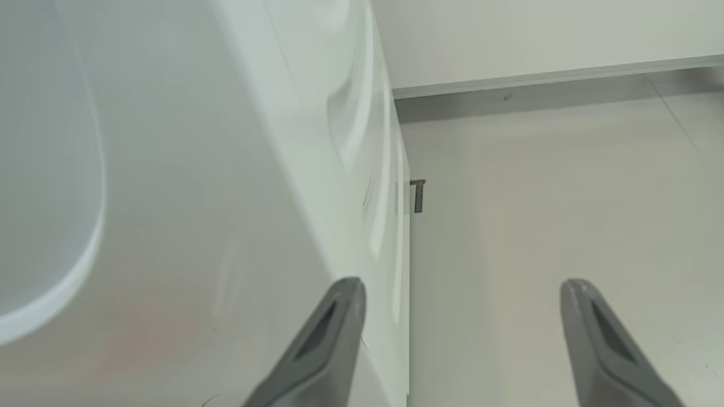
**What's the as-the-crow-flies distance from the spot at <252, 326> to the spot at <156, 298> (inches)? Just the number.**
2.2

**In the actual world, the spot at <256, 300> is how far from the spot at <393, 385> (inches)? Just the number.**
6.1

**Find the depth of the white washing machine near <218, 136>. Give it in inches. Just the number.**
9.8

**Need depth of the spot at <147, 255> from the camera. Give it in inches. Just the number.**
11.6

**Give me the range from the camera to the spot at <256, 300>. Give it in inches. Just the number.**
12.3

